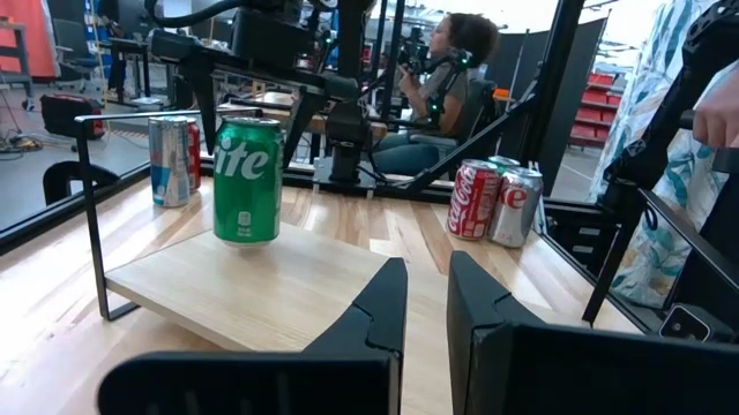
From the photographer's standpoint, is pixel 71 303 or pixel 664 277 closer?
pixel 71 303

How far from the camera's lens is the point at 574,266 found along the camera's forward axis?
0.57 meters

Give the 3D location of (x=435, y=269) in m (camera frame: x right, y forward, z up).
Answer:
(0.088, 0.515, -0.081)

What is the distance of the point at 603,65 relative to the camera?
13.677 ft

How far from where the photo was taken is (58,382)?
0.27 metres

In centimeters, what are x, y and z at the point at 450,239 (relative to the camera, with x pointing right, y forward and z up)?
(13.0, 61.6, -4.7)

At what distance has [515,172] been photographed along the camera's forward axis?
59.8cm

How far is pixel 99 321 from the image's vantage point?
0.34 metres

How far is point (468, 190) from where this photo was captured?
0.60 m

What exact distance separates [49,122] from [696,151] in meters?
5.34

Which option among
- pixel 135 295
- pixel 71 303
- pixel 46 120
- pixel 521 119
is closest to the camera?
pixel 135 295

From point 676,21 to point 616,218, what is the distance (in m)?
2.06

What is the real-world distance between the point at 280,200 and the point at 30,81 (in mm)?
6050

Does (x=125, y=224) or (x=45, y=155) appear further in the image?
(x=45, y=155)

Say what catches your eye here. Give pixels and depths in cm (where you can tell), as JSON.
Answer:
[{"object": "green can", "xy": [248, 182], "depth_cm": 34.8}, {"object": "seated person", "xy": [445, 85]}]

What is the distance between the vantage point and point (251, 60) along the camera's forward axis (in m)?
0.34

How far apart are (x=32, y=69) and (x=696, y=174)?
669.7cm

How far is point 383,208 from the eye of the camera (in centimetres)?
71.2
